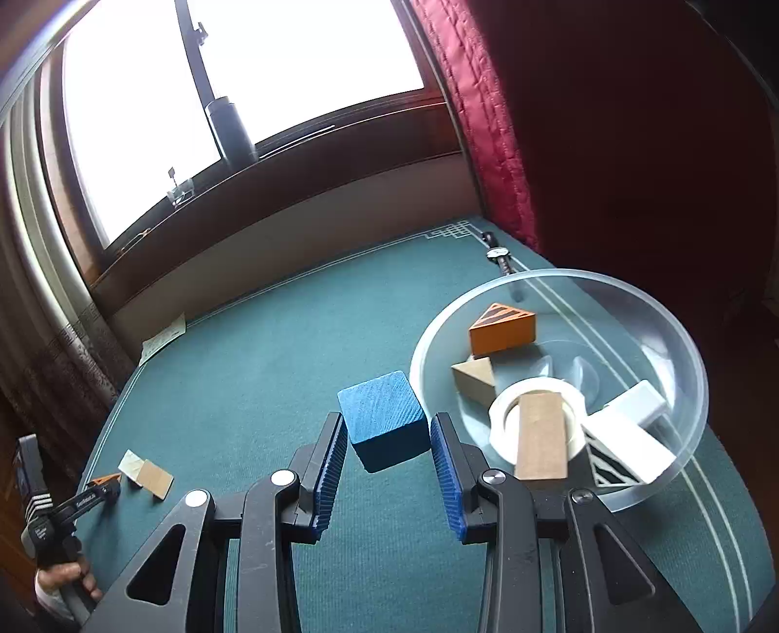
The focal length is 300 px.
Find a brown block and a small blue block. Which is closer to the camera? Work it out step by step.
Brown block: pixel (504, 326), depth ≈ 23.0 cm
Small blue block: pixel (385, 418), depth ≈ 11.1 cm
Comparison: 11.1 < 23.0
Answer: small blue block
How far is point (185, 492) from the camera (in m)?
0.22
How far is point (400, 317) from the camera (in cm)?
33.1
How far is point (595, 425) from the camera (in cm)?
13.5
